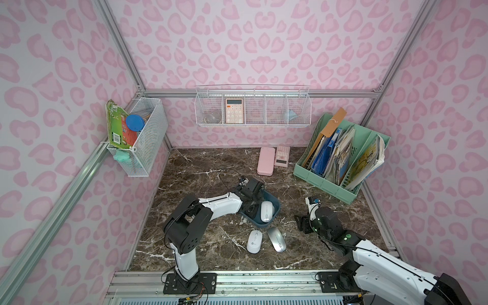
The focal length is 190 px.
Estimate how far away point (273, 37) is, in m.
0.807
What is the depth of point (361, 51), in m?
0.845
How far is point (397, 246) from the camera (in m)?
0.880
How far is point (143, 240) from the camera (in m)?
0.863
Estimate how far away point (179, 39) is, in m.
0.810
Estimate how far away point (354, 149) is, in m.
1.038
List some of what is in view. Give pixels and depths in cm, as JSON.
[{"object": "teal storage box", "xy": [257, 220], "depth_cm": 91.9}, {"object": "white flat mouse", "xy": [254, 243], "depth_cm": 82.4}, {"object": "white rounded mouse", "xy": [267, 210], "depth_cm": 92.7}, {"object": "white mesh side basket", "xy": [152, 110], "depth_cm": 84.5}, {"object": "green snack package", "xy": [120, 136], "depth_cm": 70.8}, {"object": "pink pencil case", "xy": [266, 159], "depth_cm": 114.1}]
